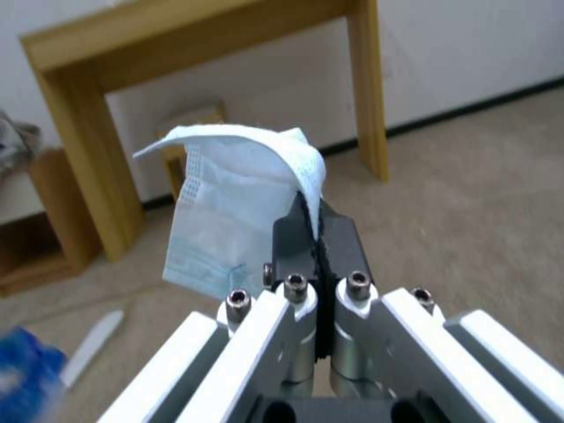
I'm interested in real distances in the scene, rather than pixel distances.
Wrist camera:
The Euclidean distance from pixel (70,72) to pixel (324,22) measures 1.21 meters.
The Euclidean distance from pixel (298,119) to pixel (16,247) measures 1.55 meters.
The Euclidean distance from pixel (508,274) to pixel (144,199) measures 1.80 meters.
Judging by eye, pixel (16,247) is 1.43 meters from the camera.
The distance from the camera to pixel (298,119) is 1.69 meters.
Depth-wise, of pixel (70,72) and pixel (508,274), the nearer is pixel (508,274).
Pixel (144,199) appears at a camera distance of 1.79 meters.
